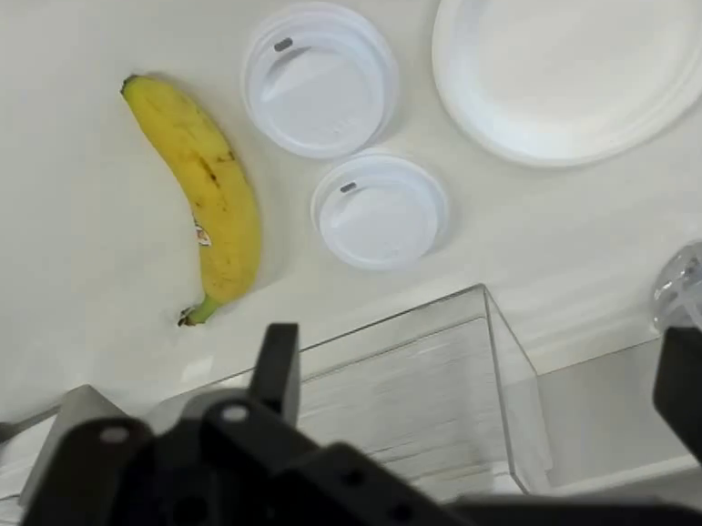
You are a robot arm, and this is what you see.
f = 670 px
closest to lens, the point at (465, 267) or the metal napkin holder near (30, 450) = point at (465, 267)
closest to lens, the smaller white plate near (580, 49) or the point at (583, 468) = smaller white plate near (580, 49)
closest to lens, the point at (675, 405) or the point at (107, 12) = point at (675, 405)
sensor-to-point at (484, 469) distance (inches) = 14
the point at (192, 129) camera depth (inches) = 15
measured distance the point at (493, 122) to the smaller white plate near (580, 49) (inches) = 2
